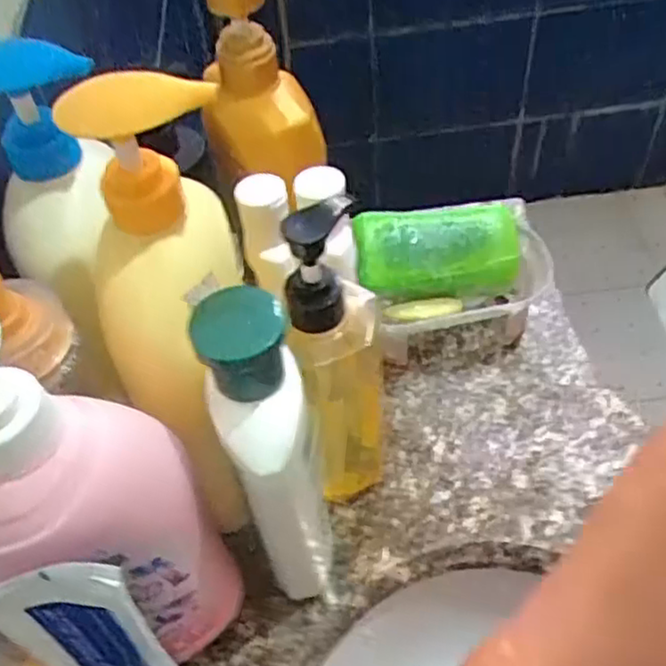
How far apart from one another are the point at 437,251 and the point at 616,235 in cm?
115.6

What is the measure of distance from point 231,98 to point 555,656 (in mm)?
348

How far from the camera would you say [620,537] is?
313 mm

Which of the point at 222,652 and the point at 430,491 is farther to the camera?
the point at 430,491

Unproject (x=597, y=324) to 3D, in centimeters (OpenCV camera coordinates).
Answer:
(57.4, -1.8, 151.2)

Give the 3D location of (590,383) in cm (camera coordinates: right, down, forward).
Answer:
(18.6, 3.6, 50.4)

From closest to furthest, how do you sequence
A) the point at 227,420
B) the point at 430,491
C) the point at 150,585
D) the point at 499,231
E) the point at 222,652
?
1. the point at 227,420
2. the point at 150,585
3. the point at 222,652
4. the point at 430,491
5. the point at 499,231

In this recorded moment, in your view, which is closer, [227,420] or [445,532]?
[227,420]

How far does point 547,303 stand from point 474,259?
84 mm

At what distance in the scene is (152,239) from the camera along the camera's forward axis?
1.021 feet

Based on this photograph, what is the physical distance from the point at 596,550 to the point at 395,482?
16.9 cm

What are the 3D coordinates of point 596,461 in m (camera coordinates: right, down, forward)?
(0.176, 0.086, 0.465)

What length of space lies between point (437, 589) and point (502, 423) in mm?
123

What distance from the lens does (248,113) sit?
1.311 ft

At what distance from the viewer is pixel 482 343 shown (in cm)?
53.3

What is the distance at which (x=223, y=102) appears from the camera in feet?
1.320

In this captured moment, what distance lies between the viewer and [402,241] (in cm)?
49.9

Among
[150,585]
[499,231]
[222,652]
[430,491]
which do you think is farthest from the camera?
[499,231]

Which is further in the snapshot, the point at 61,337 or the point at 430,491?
the point at 430,491

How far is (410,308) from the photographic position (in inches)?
19.62

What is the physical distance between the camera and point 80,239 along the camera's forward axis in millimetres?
359

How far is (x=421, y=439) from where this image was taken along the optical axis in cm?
48.8

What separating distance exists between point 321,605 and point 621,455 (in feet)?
0.725
